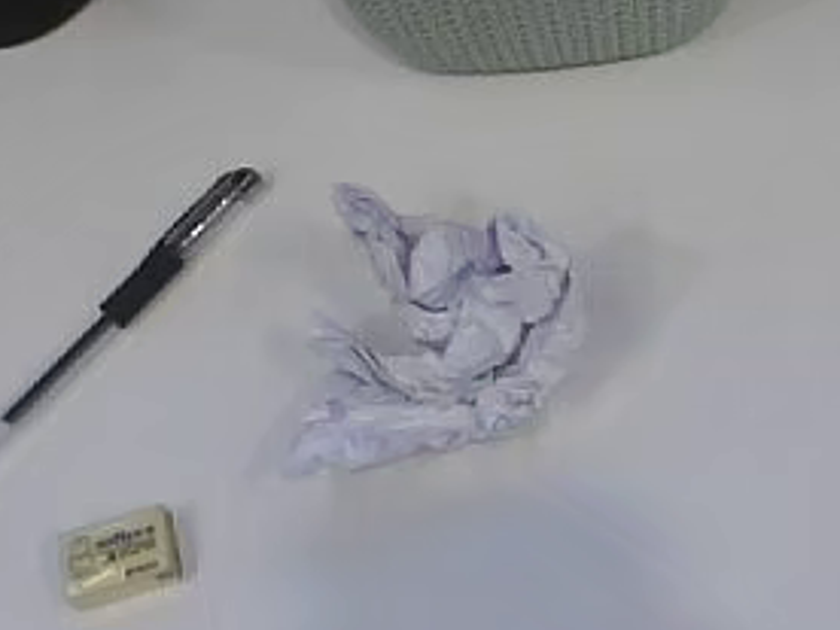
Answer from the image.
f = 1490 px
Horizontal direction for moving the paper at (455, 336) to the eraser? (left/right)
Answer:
Left.
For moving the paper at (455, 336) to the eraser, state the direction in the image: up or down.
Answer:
Down.
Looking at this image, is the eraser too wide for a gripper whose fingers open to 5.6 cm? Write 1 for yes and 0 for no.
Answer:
0
